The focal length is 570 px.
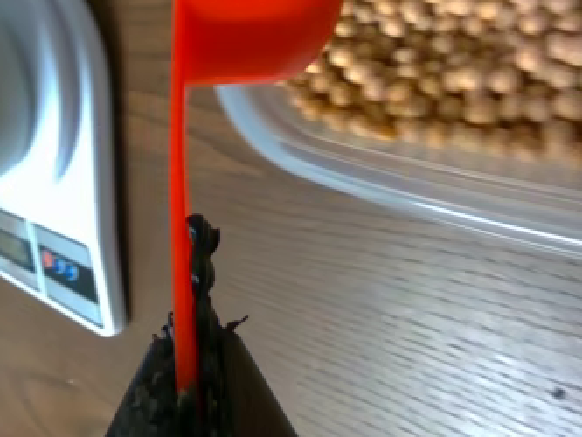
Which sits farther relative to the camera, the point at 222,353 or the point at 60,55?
the point at 60,55

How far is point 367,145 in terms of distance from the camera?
152mm

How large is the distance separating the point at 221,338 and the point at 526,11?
0.357 feet

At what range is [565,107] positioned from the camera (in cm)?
13.7

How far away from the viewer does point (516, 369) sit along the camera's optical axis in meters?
0.21

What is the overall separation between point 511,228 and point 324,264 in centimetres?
12.4

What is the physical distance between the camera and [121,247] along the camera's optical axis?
1.072 feet

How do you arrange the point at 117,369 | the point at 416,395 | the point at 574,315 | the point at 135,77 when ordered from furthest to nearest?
the point at 117,369
the point at 135,77
the point at 416,395
the point at 574,315

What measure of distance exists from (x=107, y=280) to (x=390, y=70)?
0.726 feet

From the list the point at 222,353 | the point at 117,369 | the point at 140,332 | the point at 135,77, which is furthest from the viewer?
the point at 117,369

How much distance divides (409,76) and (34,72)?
209mm

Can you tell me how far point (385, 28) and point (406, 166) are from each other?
0.04 meters

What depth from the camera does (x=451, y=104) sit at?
0.15 metres

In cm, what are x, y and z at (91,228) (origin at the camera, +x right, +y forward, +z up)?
(-11.1, 30.5, -0.6)

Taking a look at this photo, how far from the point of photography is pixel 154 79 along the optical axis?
28.1 cm

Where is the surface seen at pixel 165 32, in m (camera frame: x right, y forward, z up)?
(-0.062, 0.269, 0.092)

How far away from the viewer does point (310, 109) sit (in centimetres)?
16.0

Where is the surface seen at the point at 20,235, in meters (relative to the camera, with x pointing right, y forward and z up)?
(-0.184, 0.362, -0.012)

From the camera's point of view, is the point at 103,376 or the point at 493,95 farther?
the point at 103,376

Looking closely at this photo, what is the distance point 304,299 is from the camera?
0.26 metres

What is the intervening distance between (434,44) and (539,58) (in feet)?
0.08

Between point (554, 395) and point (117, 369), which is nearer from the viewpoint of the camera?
point (554, 395)

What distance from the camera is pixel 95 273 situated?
315 millimetres
